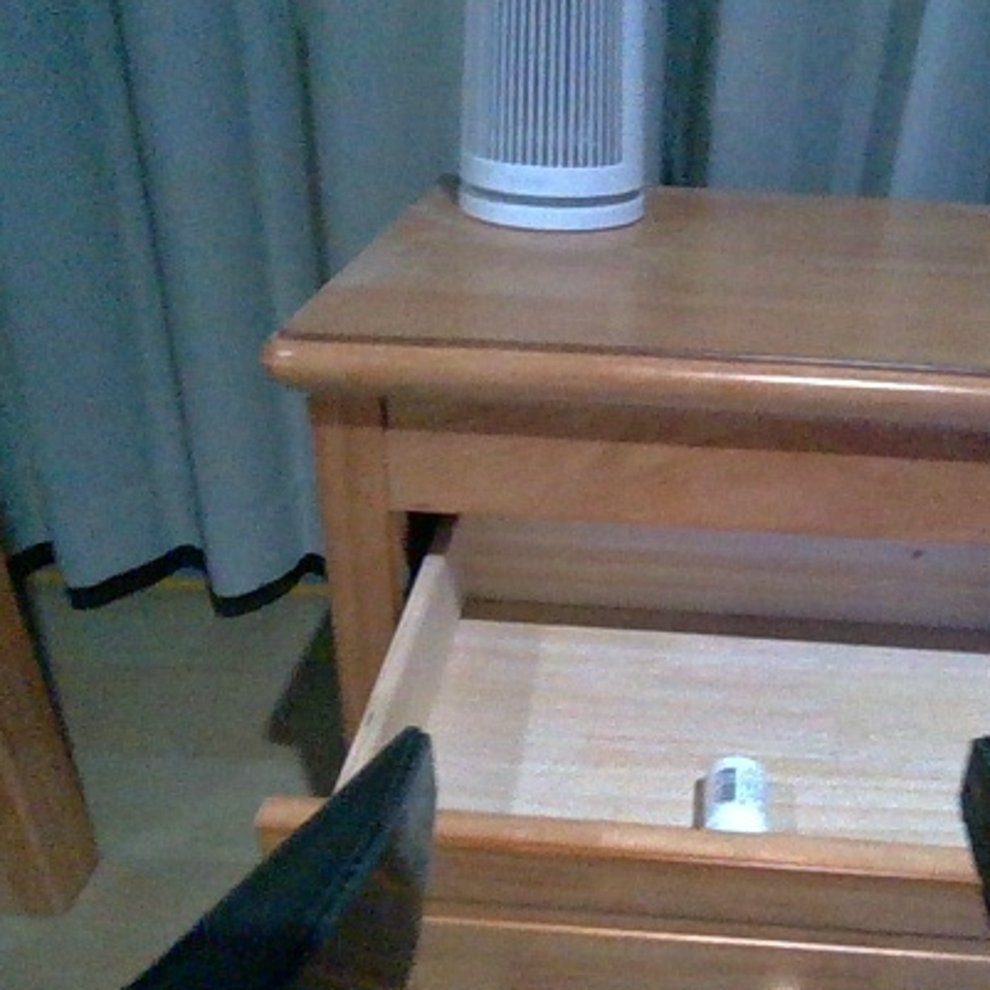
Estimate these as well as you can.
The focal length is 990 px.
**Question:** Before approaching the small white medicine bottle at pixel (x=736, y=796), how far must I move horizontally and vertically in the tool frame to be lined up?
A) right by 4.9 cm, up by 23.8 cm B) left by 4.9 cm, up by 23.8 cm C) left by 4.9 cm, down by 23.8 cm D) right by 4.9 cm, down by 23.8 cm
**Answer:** D

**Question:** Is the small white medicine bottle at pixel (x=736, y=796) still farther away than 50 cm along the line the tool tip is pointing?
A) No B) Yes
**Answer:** A

